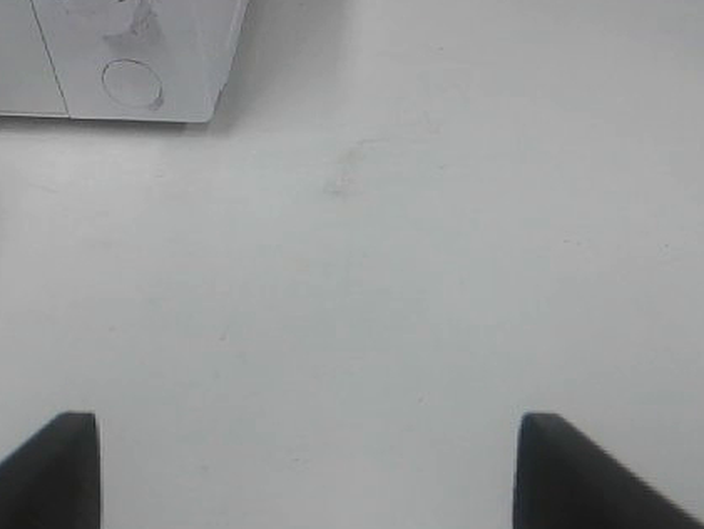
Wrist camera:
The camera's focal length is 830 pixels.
**Question:** I need the approach-axis distance from the fingertips to the round button seen at (132, 84). Measure in cm.
**Answer:** In the gripper's forward direction, the gap from the tips to the round button seen at (132, 84) measures 41.2 cm.

**Question:** How far ahead of the fingertips is the microwave seen at (87, 0), measured along the gripper's pointing direction? Measure in cm.
**Answer:** Along the gripper's pointing direction, the microwave seen at (87, 0) lies ahead of the fingertips by 36.9 cm.

**Question:** alignment move for the microwave seen at (87, 0)? Measure in cm.
**Answer:** The in-plane displacement between the gripper axis and the microwave seen at (87, 0) amounts to 11.1 cm to the left and 3.8 cm up.

**Question:** Could you work out how far sideways the hand has to go to line up with the round button seen at (132, 84)? Measure in cm.
**Answer:** Laterally, the round button seen at (132, 84) lies away from the gripper tips by 9.9 cm to the left.

